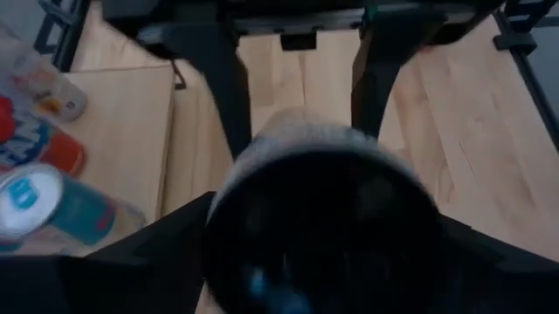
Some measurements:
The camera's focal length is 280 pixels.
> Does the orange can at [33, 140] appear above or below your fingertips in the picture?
In the picture, the orange can at [33, 140] is above the fingertips.
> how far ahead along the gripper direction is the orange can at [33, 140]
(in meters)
It's 0.171m.
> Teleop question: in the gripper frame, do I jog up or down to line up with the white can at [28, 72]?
You'd move up.
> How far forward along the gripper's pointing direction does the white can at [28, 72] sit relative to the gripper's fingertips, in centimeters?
Close to 21.9cm.
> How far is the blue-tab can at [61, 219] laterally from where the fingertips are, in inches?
I'd say 6.6in left.
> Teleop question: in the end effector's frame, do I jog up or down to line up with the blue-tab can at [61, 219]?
Move the gripper down.
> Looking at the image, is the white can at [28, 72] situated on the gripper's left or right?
That's left.
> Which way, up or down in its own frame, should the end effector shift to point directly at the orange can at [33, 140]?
Shift down.
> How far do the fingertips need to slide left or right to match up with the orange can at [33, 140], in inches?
10.1in left, roughly.
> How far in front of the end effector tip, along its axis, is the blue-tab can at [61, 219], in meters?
Estimated 0.076m.
